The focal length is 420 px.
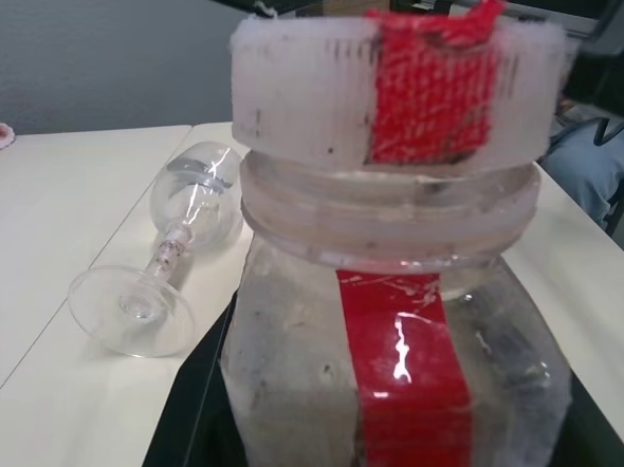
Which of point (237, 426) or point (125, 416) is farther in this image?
point (125, 416)

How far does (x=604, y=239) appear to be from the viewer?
305 millimetres

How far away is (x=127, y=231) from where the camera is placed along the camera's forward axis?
14.29 inches

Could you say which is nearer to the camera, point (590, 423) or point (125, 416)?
point (590, 423)

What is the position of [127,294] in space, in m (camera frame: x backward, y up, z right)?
(-0.256, -0.037, -0.112)

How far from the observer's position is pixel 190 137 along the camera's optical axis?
0.554 m

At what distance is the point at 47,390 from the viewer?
231 mm

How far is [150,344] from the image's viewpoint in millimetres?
250

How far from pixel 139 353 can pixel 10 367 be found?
0.254 ft

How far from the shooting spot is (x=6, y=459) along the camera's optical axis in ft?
0.654

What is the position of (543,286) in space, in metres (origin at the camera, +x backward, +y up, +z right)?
(-0.266, -0.035, 0.151)

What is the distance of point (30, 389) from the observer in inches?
9.16

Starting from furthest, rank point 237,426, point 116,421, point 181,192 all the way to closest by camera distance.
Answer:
1. point 181,192
2. point 116,421
3. point 237,426

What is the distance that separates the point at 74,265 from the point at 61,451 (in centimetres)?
16.3

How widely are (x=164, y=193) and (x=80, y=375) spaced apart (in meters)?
0.145

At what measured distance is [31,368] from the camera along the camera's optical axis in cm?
24.5
